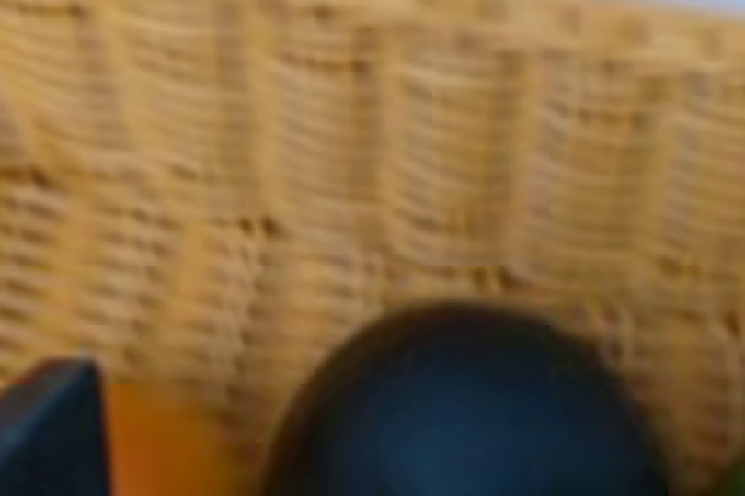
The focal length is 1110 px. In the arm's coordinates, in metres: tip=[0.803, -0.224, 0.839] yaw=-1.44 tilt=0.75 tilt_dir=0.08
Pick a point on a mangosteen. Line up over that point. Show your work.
Mangosteen: at (458, 414)
Going straight down, the gripper lands at: (448, 448)
Offset right in the picture ≈ 0.002 m
Offset up in the picture ≈ 0.006 m
Picture right, in the arm's axes = (cos(yaw), sin(yaw)) = (cos(-1.44), sin(-1.44)) = (0.130, -0.991)
Picture up, in the arm's axes = (-sin(yaw), cos(yaw)) = (0.991, 0.130)
Move = offset right × picture right + offset up × picture up = 0.002 × (0.130, -0.991) + 0.006 × (0.991, 0.130) = (0.006, -0.001) m
Target = tip + move = (0.803, -0.224) + (0.006, -0.001) = (0.809, -0.225) m
Distance to move = √(0.006² + (-0.001)²) = 0.006 m
Lined up to begin with (within 0.02 m)? 0.006 < 0.02, so yes
